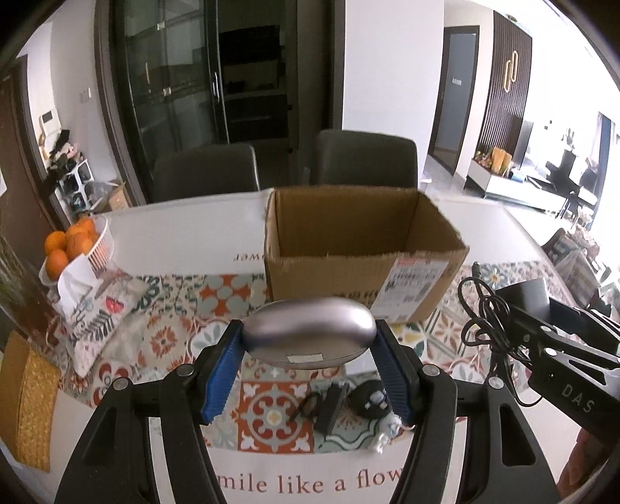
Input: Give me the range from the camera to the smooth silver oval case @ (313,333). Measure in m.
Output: 0.10 metres.
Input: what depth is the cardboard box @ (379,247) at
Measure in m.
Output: It's 0.41 metres away.
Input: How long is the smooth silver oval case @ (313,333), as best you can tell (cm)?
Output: Approximately 6 centimetres.
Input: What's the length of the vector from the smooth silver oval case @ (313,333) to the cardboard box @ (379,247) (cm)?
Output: That's roughly 34 centimetres.
